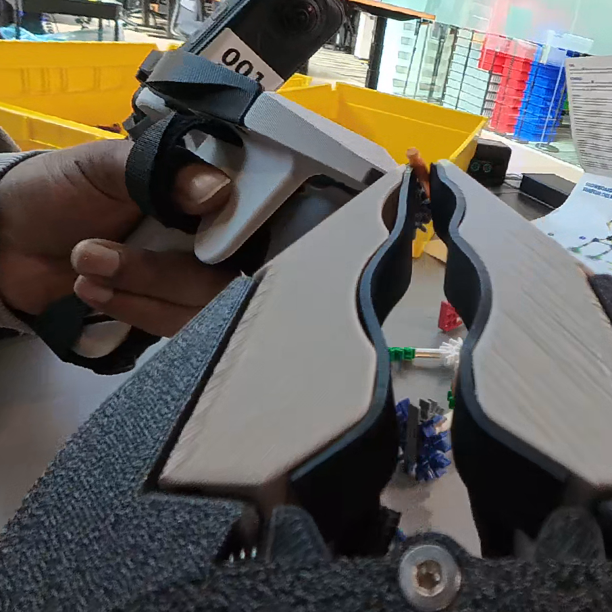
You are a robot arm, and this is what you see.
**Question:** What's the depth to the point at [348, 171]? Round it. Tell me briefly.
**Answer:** Around 0.16 m.

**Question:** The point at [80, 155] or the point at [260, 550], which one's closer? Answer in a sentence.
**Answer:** The point at [260, 550] is nearer the lens.

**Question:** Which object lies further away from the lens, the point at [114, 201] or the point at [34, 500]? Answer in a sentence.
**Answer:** The point at [114, 201] sits farther back.

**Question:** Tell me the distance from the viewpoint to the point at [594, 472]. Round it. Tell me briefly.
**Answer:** 0.06 m.

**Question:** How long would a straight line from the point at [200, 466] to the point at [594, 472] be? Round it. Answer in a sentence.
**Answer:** I get 0.05 m.

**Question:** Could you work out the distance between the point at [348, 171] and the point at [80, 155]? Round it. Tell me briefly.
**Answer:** Around 0.12 m, point to point.

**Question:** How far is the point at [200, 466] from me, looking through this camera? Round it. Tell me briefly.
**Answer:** Around 0.07 m.

